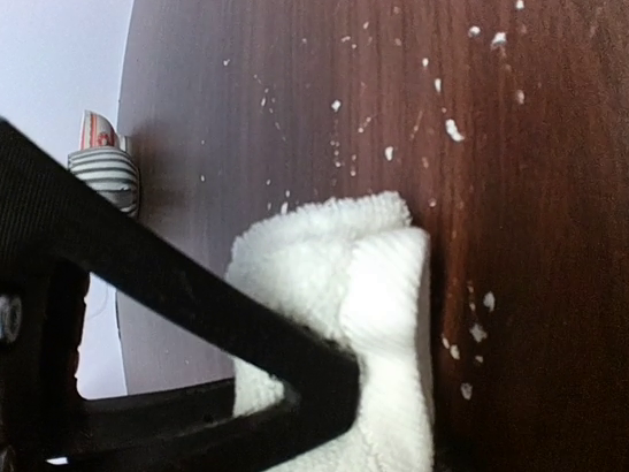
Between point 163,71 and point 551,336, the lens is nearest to point 551,336.
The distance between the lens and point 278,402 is 67 millimetres.
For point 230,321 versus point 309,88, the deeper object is point 309,88.
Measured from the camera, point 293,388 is 65 millimetres away.
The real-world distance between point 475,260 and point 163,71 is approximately 313 millimetres.
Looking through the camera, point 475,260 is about 82 millimetres away.
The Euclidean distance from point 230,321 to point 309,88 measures 98 millimetres.
